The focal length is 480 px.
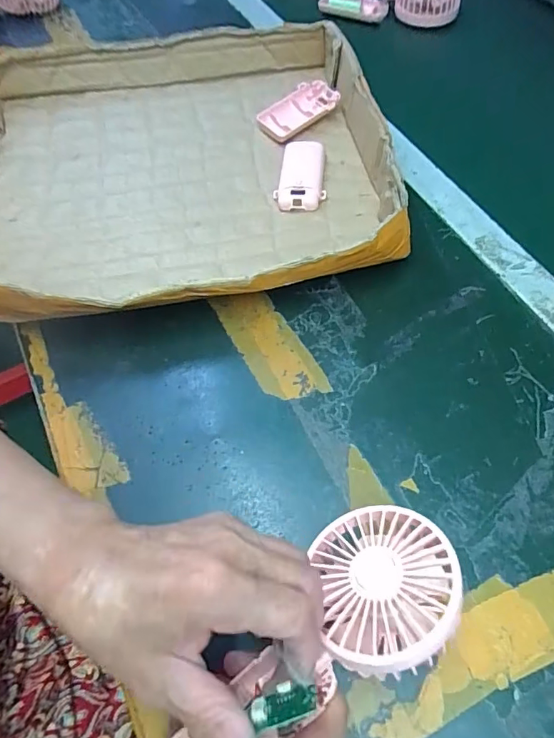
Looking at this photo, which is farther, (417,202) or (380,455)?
(417,202)

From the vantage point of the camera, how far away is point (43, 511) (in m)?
0.247

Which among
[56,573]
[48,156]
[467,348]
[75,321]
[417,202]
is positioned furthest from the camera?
[48,156]

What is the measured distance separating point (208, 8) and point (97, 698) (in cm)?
90.9

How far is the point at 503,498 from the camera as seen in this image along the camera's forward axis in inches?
12.85

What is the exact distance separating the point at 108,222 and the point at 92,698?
1.344 ft

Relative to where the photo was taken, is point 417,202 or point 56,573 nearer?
point 56,573

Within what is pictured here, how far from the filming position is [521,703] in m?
0.266

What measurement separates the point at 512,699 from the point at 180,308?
1.215ft

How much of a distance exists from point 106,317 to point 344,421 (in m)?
0.224

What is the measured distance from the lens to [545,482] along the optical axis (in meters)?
0.329

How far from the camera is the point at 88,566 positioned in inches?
8.66

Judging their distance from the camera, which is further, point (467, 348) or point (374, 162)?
point (374, 162)

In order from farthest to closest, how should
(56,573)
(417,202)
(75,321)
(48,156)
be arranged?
(48,156)
(417,202)
(75,321)
(56,573)

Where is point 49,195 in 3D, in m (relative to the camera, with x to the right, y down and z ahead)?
(-0.235, -0.183, 0.538)

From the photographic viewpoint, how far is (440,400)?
1.210ft

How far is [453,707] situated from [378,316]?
0.933 ft

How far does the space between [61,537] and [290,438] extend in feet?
0.572

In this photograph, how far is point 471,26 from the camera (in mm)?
681

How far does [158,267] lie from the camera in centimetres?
46.0

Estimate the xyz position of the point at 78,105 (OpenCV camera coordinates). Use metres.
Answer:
(-0.233, -0.316, 0.613)

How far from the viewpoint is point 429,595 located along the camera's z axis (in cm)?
23.7

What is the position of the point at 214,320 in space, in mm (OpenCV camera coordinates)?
(-52, -42, 429)
